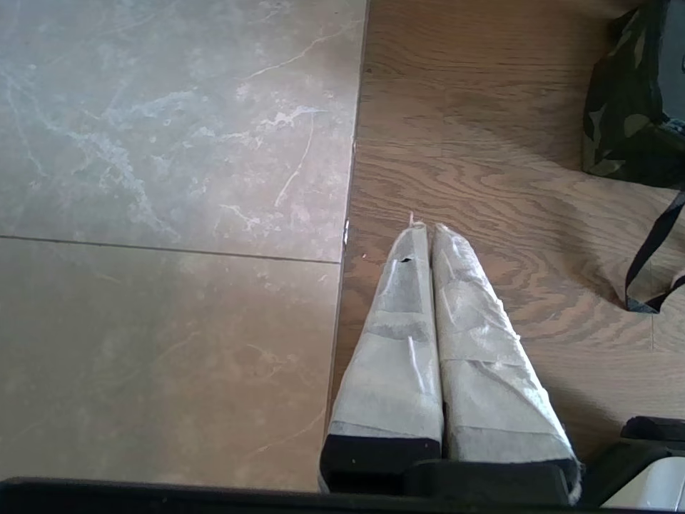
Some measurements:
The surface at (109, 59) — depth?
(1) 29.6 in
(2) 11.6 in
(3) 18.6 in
(1) 29.6 in
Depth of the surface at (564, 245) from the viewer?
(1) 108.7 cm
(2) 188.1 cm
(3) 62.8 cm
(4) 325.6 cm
(3) 62.8 cm
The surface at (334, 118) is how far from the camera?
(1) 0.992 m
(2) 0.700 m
(2) 0.700 m
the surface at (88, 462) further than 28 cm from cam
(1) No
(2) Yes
(2) Yes
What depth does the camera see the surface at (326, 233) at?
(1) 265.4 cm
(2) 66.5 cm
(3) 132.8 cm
(2) 66.5 cm
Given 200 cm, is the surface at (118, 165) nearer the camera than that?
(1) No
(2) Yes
(2) Yes
